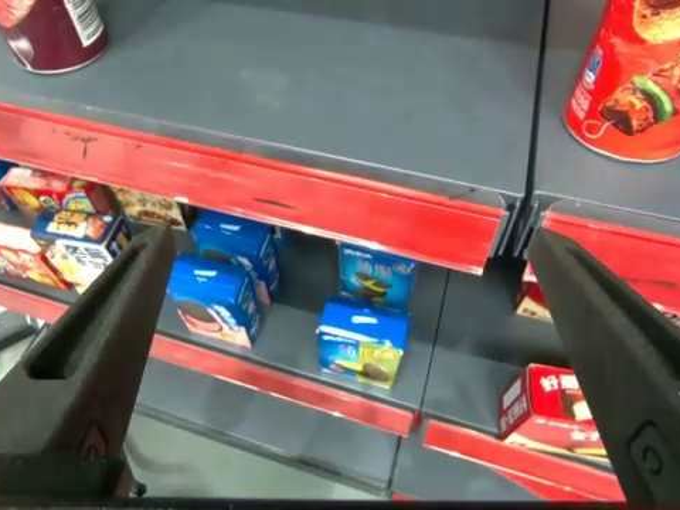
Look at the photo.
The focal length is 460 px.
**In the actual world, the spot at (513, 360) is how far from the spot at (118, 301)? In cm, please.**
59.3

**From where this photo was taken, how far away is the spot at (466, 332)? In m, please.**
0.626

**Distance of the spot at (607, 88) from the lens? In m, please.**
0.229

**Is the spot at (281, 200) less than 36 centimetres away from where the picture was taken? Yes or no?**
Yes.

